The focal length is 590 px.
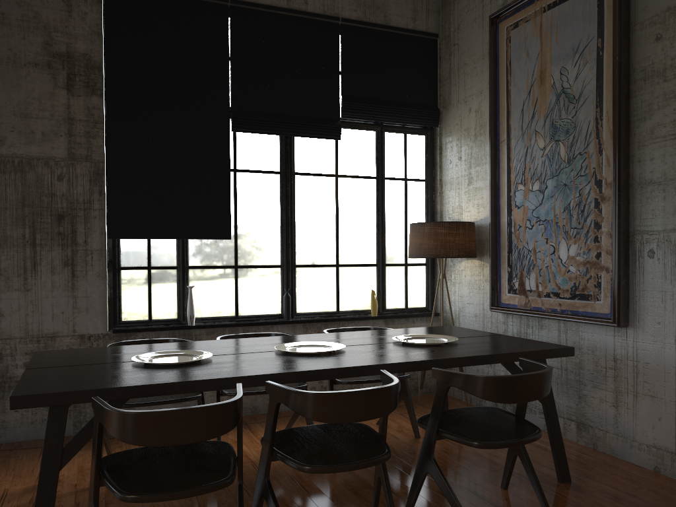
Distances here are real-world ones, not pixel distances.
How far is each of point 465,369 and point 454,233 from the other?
1707 mm

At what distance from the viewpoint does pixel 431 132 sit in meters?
7.20

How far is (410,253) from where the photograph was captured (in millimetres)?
6385

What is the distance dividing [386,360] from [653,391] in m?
2.26

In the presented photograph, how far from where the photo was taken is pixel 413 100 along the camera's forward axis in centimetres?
704

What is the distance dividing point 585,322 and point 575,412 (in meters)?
0.88

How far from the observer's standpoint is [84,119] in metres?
5.60

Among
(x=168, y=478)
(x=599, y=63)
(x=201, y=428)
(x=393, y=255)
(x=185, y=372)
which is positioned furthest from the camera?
(x=393, y=255)

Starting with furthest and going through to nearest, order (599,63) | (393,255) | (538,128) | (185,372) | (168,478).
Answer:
(393,255) > (538,128) > (599,63) > (185,372) > (168,478)

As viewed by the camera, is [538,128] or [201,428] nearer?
[201,428]

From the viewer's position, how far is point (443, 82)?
7123mm

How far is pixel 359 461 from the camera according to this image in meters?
3.19

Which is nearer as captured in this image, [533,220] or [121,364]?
[121,364]

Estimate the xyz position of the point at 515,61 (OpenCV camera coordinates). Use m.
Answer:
(1.78, -2.10, 5.84)

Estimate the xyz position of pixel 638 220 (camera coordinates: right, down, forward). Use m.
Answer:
(2.39, -0.41, 4.64)

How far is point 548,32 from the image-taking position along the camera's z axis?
17.8ft

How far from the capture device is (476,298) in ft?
21.7

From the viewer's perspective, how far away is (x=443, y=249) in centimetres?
612

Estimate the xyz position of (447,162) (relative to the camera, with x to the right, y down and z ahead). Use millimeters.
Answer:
(1328, -1333, 7070)

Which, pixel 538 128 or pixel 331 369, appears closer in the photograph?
pixel 331 369

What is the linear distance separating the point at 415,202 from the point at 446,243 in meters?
1.21

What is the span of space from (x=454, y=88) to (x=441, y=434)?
463 cm

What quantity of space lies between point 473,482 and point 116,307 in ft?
12.2
